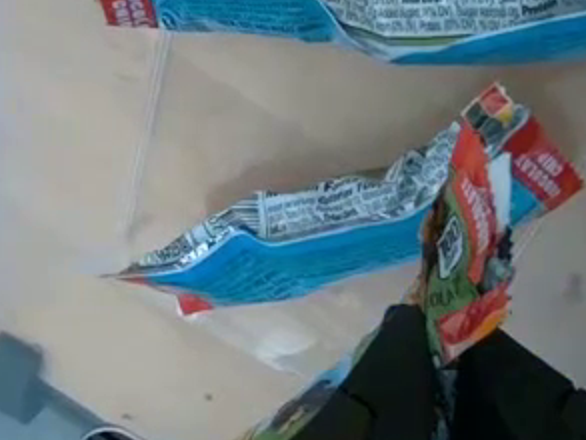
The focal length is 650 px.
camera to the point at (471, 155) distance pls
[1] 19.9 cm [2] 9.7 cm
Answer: [2] 9.7 cm
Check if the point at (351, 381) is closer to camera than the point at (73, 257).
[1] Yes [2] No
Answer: [1] Yes
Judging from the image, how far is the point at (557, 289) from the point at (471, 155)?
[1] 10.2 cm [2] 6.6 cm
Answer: [1] 10.2 cm
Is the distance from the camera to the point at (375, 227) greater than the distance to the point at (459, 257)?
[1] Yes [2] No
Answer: [1] Yes
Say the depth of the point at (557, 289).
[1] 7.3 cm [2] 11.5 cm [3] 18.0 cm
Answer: [3] 18.0 cm
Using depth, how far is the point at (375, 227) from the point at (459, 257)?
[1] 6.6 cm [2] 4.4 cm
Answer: [1] 6.6 cm
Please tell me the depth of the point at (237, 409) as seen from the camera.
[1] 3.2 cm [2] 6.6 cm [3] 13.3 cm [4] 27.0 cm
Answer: [4] 27.0 cm
